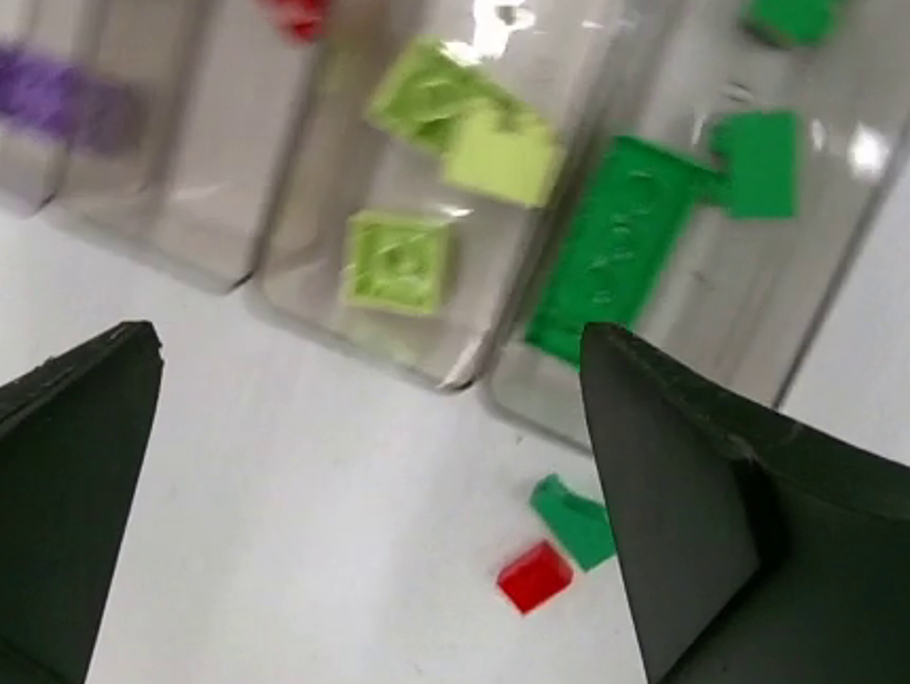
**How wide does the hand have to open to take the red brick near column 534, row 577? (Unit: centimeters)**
About 2.6 cm, judging by the image.

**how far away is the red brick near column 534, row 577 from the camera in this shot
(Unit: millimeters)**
Somewhere near 307 mm.

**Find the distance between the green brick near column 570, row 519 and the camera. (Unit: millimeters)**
Roughly 297 mm.

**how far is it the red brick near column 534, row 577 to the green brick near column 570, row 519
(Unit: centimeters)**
Around 2.9 cm.

